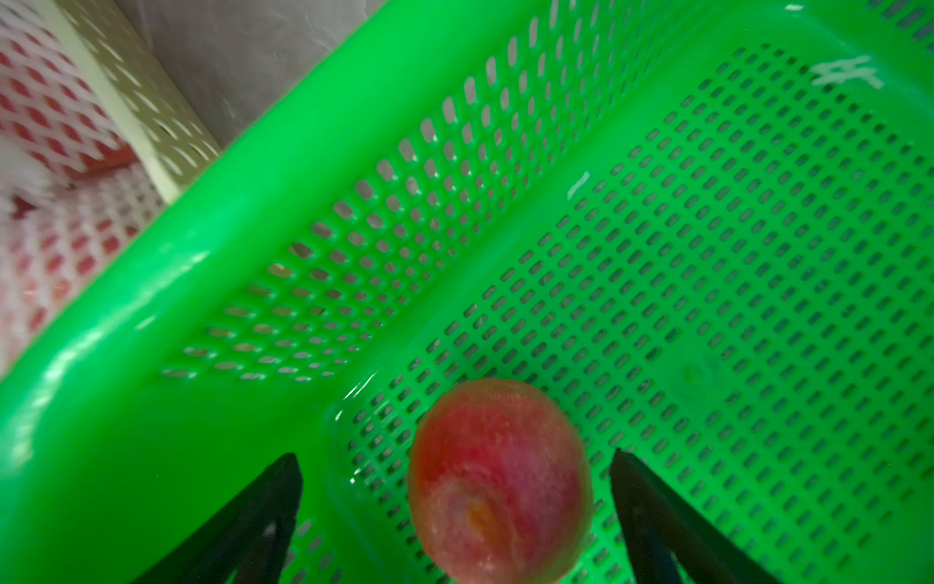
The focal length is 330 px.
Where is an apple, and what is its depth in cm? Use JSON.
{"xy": [497, 480], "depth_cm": 9.6}
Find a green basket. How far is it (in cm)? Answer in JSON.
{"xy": [252, 202], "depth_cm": 7.5}
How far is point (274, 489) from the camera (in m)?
0.083
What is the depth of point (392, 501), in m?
0.146
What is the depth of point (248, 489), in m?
0.079
